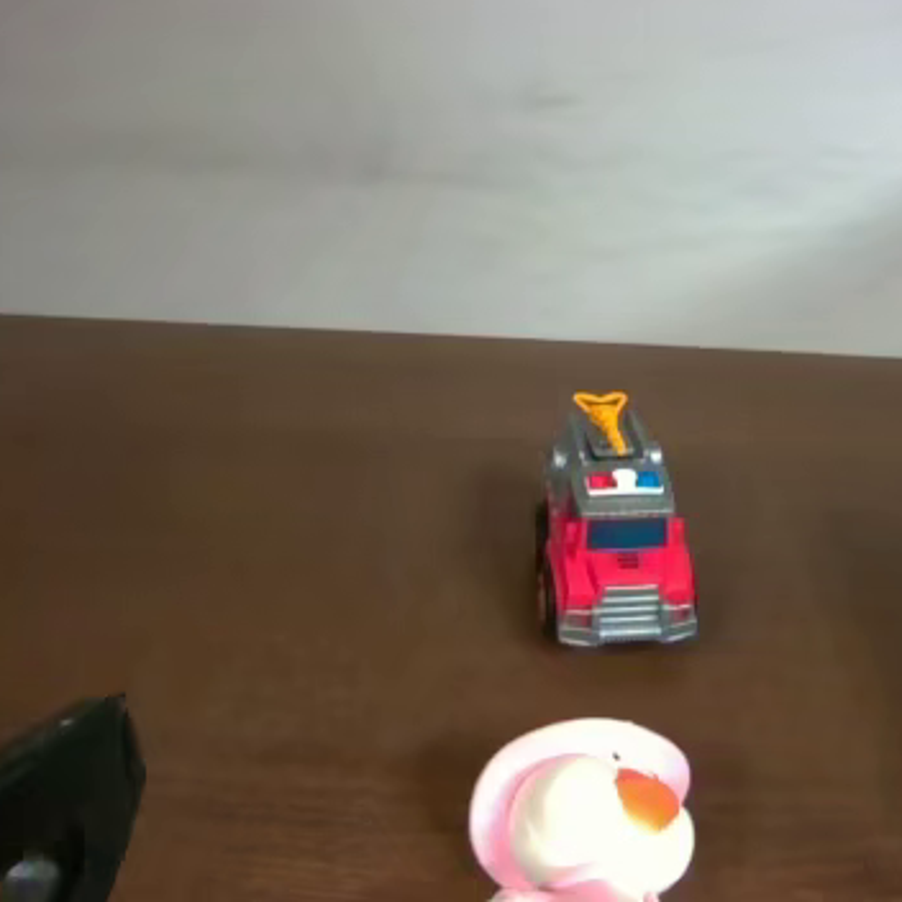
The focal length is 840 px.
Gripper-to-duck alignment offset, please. Move the gripper 11 millimeters to the right and 119 millimeters down.
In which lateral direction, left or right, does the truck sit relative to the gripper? Confirmed: right.
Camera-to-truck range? I'd say 335 millimeters.
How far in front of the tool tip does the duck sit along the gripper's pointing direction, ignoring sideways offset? Roughly 88 millimeters ahead of the tips.
